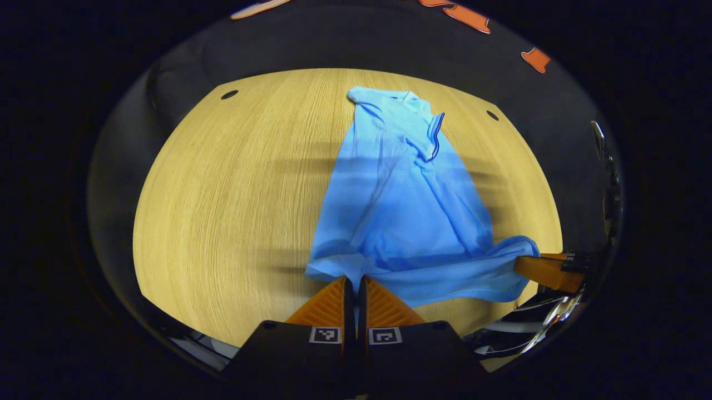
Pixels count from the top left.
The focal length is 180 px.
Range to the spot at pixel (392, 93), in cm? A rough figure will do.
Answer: 32 centimetres
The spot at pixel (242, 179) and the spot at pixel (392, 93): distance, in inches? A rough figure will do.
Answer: 14 inches
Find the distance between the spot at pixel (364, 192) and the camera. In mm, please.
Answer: 208 millimetres
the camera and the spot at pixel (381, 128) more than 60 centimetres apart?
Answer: No
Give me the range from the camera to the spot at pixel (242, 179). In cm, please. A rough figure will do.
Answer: 22 centimetres
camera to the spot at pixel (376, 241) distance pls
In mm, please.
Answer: 185 millimetres
